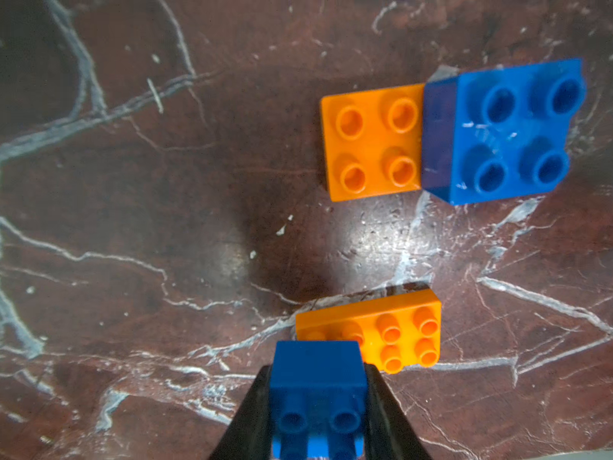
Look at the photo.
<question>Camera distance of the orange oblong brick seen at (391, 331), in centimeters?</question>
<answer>10.9 centimetres</answer>
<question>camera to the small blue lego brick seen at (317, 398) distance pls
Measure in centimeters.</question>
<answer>8.1 centimetres</answer>
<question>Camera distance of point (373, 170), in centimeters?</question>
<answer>8.6 centimetres</answer>
